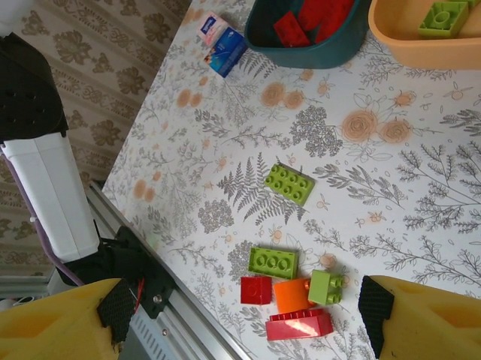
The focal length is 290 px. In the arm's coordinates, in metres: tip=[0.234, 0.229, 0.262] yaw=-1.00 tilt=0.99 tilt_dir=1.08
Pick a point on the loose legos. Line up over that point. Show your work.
Loose legos: pixel (289, 288)
Going straight down, the gripper lands at: (399, 291)
Offset right in the picture ≈ -0.104 m
Offset up in the picture ≈ 0.008 m
Picture right, in the arm's axes = (cos(yaw), sin(yaw)) = (cos(-1.00), sin(-1.00)) = (0.540, -0.841)
Picture up, in the arm's axes = (-sin(yaw), cos(yaw)) = (0.841, 0.540)
Move = offset right × picture right + offset up × picture up = -0.104 × (0.540, -0.841) + 0.008 × (0.841, 0.540) = (-0.049, 0.092) m
Goal = tip + move = (0.234, 0.229) + (-0.049, 0.092) = (0.185, 0.321) m
Length of the move = √((-0.049)² + 0.092²) = 0.104 m
Already lined up (within 0.02 m)? 0.104 ≥ 0.02, so no
